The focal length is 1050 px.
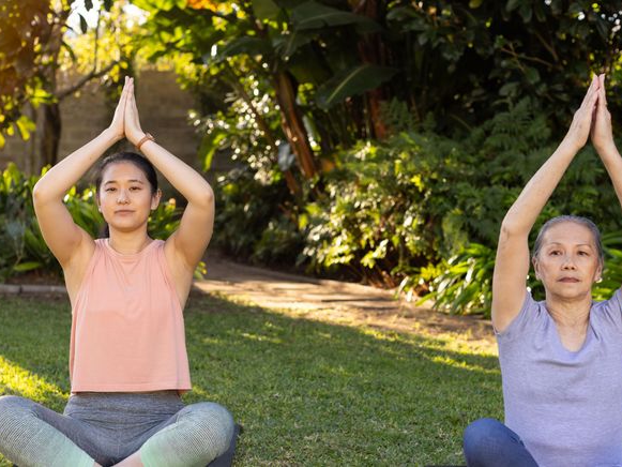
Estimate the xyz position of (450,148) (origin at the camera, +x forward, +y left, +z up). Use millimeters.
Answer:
(8618, -1145, 700)

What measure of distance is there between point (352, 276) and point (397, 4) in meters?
2.64

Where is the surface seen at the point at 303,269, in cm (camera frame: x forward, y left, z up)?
(1122, 8, -38)

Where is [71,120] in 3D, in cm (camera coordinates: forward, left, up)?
(1676, 383, 180)

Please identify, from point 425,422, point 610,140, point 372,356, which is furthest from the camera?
point 372,356

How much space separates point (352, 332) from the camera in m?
7.01

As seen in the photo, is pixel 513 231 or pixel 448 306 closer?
pixel 513 231

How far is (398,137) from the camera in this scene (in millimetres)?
8816

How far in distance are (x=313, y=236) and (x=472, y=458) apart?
22.9ft

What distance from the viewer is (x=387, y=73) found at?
29.3 feet

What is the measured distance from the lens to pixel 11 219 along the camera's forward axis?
8.77 m

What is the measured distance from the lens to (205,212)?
3.22 m

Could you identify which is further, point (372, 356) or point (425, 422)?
point (372, 356)

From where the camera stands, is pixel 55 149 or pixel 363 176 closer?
pixel 363 176

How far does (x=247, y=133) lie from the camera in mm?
12255

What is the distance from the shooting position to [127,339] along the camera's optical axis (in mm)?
3123

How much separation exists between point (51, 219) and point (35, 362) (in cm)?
261

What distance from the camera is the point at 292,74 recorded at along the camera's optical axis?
1004 centimetres

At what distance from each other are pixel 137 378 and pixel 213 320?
424 centimetres

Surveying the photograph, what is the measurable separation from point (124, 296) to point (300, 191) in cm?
795

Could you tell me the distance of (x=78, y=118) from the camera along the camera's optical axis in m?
16.8

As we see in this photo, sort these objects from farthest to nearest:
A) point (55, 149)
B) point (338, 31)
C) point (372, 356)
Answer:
point (55, 149)
point (338, 31)
point (372, 356)

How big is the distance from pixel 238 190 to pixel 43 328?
6.36 meters
